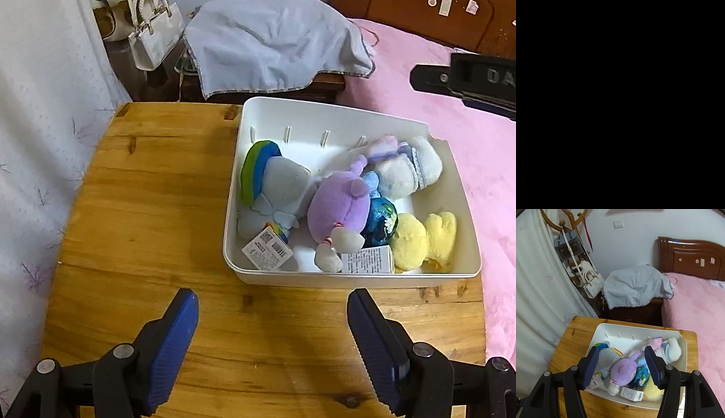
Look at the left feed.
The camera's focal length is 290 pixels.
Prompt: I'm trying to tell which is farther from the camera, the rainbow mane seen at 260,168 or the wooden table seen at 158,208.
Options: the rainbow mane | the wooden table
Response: the wooden table

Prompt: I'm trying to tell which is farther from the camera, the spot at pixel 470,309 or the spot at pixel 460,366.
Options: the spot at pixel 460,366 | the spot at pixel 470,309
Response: the spot at pixel 470,309

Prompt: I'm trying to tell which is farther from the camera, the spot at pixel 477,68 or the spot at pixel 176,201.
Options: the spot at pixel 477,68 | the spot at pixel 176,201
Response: the spot at pixel 176,201

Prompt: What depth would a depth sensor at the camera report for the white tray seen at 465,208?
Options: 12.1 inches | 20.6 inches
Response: 12.1 inches

